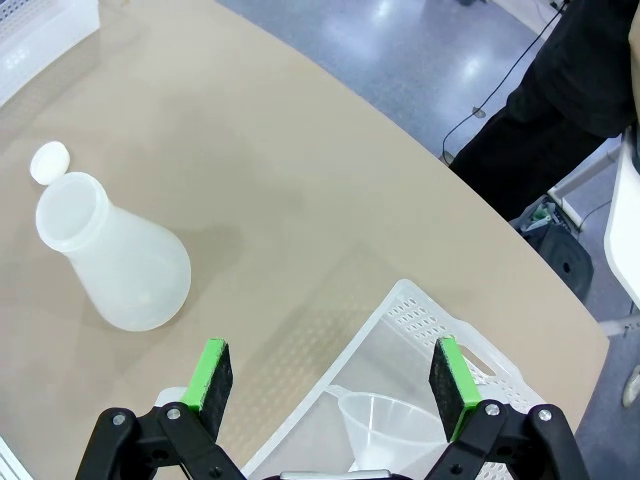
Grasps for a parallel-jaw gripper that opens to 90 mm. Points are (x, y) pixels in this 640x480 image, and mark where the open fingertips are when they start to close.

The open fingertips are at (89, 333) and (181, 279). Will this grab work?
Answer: No

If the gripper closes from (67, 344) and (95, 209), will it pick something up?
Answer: No

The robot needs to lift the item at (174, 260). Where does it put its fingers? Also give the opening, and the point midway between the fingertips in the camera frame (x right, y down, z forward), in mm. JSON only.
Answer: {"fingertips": [[48, 265], [136, 201]], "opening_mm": 73, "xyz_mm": [-145, -9, 194]}

